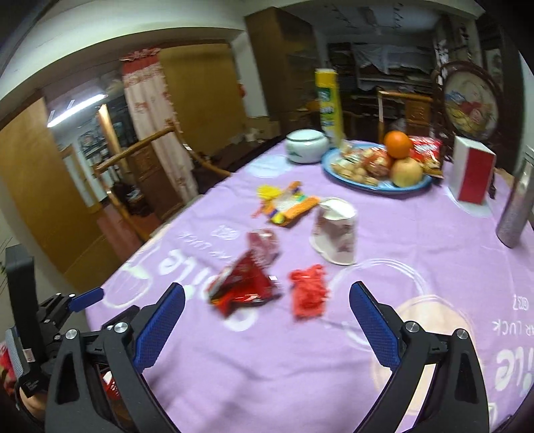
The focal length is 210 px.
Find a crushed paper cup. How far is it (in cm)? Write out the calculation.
Location: (333, 233)
Edges: (331, 263), (336, 197)
Size in the image = √((336 − 331)² + (263 − 197)²) = 66 px
Actual size ≈ 9.9 cm
Distance from the camera = focal length × actual size / size in the image = 210 × 9.9 / 66 = 31.5 cm
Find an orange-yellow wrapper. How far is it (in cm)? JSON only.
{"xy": [290, 203], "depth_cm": 42.4}
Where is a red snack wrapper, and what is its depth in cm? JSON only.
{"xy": [243, 283], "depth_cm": 25.7}
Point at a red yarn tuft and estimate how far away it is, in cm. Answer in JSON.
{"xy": [308, 294], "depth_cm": 23.8}
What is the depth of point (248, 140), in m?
2.282
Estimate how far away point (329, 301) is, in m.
0.250
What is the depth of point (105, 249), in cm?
131.3
